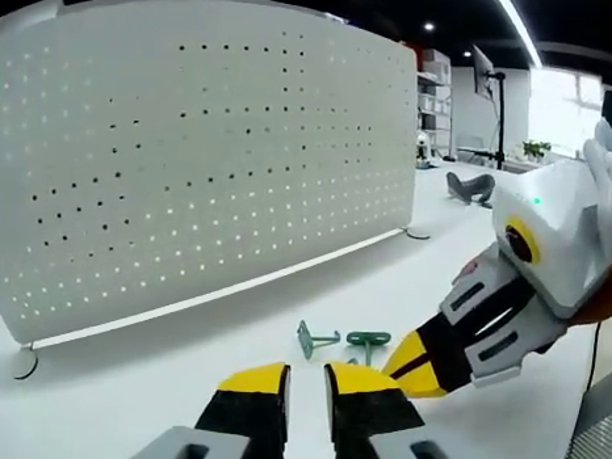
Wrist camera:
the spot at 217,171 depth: 12 inches
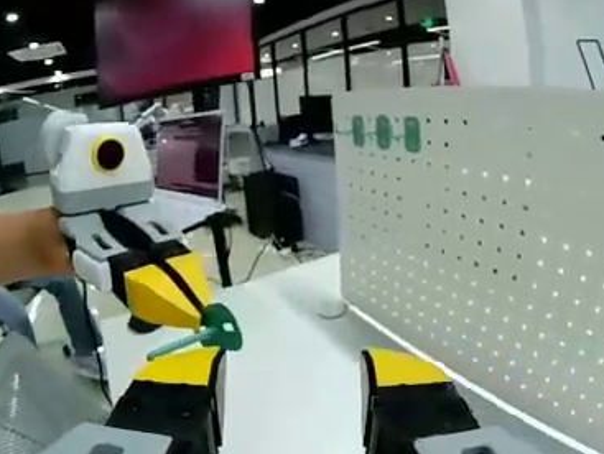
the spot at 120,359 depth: 19 inches
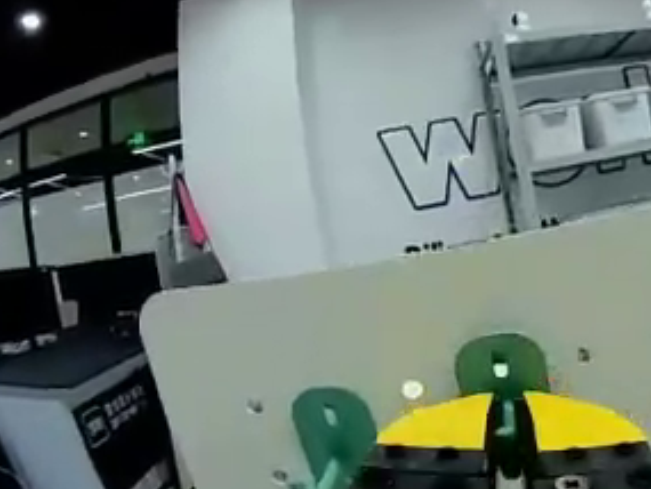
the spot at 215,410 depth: 6 inches
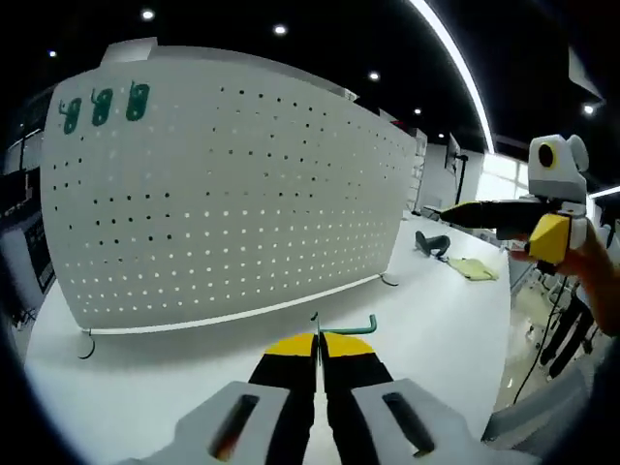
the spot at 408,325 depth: 14 inches
